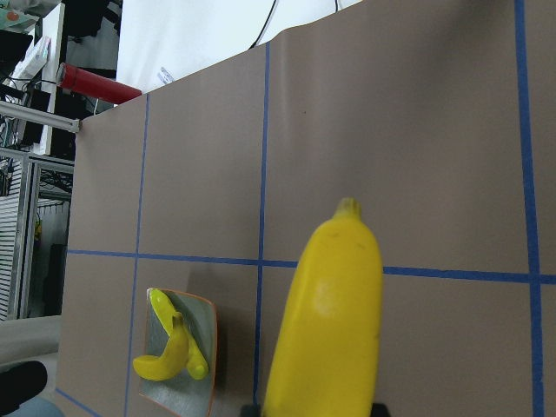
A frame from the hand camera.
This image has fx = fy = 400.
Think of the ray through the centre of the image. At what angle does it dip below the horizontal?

49 deg

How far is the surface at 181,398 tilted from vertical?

85 deg

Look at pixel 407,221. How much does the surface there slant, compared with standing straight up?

90 deg

